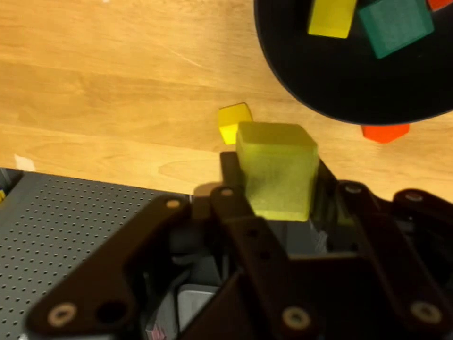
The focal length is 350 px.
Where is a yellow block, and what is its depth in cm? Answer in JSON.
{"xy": [279, 179], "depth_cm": 14.2}
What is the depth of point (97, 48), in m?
0.320
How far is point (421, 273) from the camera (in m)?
0.078
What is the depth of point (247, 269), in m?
0.081
